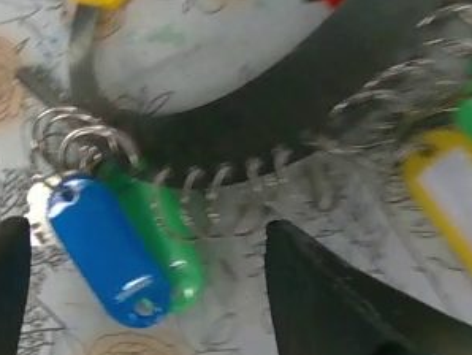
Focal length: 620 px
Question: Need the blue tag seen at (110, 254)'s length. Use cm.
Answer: 5cm

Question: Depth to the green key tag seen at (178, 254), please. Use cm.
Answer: 17cm

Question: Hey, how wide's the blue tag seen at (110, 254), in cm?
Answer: 2cm

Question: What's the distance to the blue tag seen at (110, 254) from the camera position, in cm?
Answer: 17cm

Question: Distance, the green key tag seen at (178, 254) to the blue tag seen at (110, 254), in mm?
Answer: 19mm

